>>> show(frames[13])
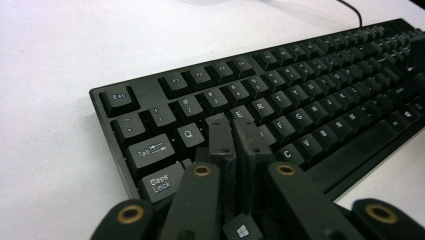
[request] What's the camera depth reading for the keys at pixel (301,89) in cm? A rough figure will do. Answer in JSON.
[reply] {"estimate_cm": 17}
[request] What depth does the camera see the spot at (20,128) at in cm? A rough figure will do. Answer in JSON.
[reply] {"estimate_cm": 13}
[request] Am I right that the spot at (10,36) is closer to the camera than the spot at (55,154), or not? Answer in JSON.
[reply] {"estimate": false}
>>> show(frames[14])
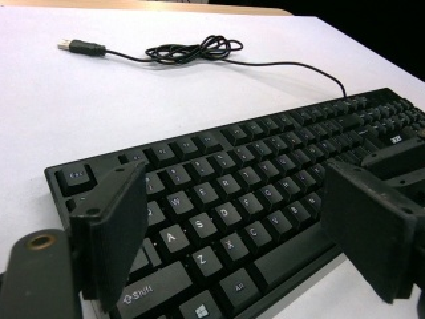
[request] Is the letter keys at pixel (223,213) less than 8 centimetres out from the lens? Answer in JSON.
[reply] {"estimate": false}
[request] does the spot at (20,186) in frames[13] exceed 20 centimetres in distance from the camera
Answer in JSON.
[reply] {"estimate": false}
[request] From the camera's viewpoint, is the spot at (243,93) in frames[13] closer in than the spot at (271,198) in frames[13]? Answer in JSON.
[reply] {"estimate": false}
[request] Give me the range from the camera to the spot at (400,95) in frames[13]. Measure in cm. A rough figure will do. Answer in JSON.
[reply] {"estimate_cm": 20}
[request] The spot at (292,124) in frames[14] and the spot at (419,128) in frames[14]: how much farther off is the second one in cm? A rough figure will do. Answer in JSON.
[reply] {"estimate_cm": 7}
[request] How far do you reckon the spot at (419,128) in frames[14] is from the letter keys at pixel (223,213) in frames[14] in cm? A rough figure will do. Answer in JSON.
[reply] {"estimate_cm": 29}
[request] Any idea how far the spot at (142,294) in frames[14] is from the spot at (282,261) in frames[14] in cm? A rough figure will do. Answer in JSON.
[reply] {"estimate_cm": 8}
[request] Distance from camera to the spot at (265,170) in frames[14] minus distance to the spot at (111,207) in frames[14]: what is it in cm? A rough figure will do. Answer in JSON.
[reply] {"estimate_cm": 14}
